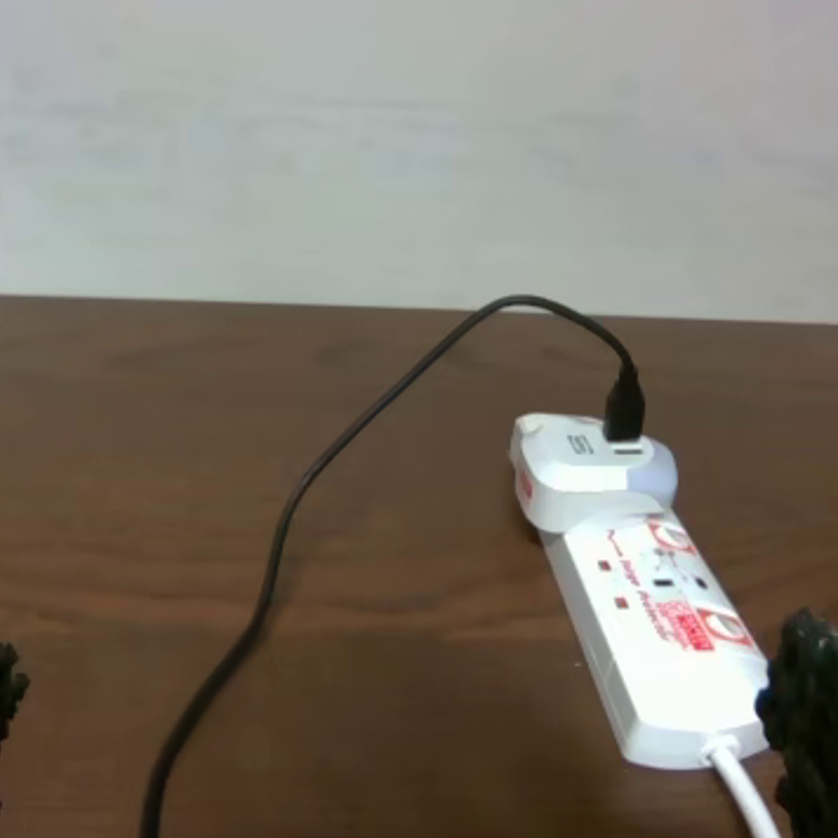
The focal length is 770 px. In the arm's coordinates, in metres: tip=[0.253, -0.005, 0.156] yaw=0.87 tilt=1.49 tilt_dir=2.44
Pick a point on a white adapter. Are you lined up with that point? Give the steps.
White adapter: pixel (577, 462)
Going straight down, the gripper lands: below the image
Gap right in the image ≈ 0.095 m
Gap up in the image ≈ 0.224 m
Image right, in the arm's axes = (cos(yaw), sin(yaw)) = (cos(0.87), sin(0.87)) = (0.645, 0.764)
Image up, in the arm's axes = (-sin(yaw), cos(yaw)) = (-0.764, 0.645)
Move = gap right · image right + gap up · image up = 0.095 · (0.645, 0.764) + 0.224 · (-0.764, 0.645) = (-0.110, 0.217) m
Goal = tip + move = (0.253, -0.005) + (-0.110, 0.217) = (0.143, 0.212) m
Distance to move = √((-0.110)² + 0.217²) = 0.243 m
Lined up (within 0.02 m)? 0.243 ≥ 0.02, so no
